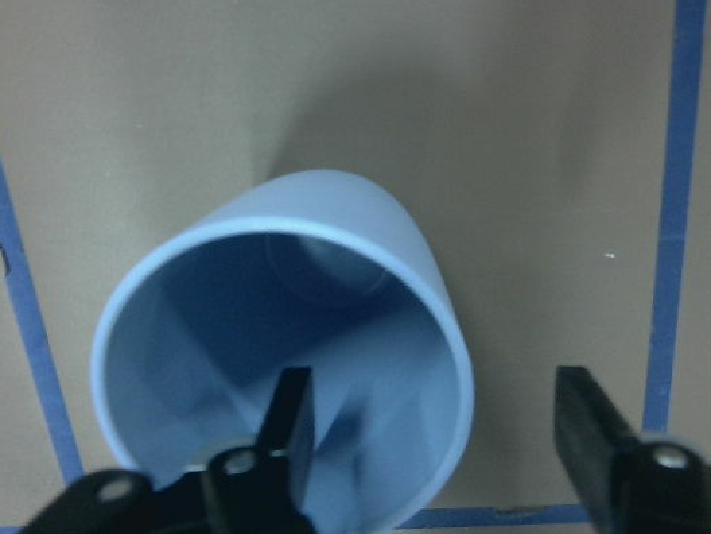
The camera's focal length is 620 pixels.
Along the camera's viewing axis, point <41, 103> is 20 centimeters out.
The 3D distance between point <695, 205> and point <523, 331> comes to 7 centimeters.
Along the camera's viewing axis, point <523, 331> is 21 centimeters out.
